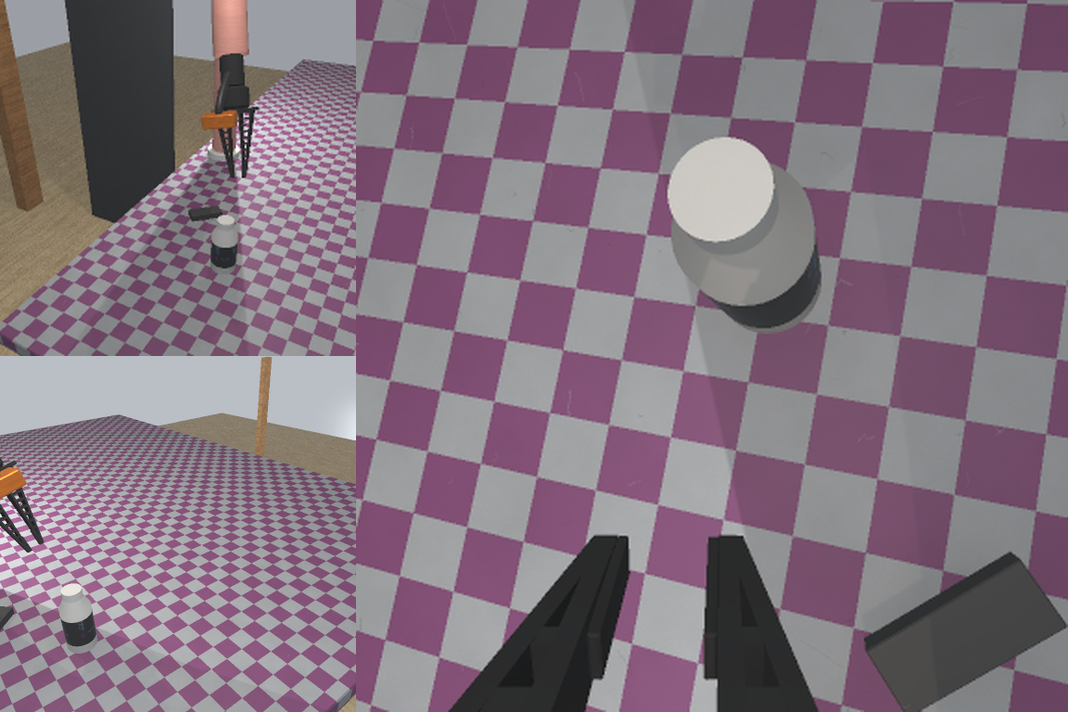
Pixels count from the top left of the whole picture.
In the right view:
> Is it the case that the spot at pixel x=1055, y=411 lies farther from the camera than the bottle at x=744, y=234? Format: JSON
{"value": true}
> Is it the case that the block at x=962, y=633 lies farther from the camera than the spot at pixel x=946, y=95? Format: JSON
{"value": false}
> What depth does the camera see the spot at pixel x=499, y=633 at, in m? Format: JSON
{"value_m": 0.267}
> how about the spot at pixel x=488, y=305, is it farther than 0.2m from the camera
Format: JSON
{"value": true}
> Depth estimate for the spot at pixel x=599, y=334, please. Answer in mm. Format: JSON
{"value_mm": 273}
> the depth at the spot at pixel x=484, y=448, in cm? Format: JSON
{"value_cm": 28.0}
